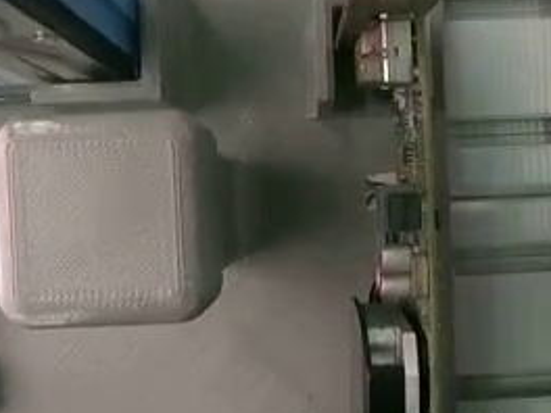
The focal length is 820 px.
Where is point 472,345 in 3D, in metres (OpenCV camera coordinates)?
(0.062, 0.044, 0.254)

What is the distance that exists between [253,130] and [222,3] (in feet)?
0.130

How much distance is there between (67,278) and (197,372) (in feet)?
0.483

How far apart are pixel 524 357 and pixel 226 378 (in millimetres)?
93

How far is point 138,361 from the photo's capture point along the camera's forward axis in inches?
10.00

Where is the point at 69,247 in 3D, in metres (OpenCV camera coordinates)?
(-0.027, 0.005, 0.112)

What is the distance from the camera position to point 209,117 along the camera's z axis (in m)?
0.252

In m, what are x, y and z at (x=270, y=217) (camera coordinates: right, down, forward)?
(-0.001, 0.004, 0.251)

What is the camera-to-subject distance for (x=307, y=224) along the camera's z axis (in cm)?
25.1

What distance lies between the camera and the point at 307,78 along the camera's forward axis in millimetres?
249

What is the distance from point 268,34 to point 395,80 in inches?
3.48

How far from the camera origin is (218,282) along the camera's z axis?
122 millimetres

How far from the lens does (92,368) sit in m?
0.255

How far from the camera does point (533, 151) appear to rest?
9.91 inches

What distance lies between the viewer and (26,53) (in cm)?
18.2

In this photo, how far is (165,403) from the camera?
9.98 inches
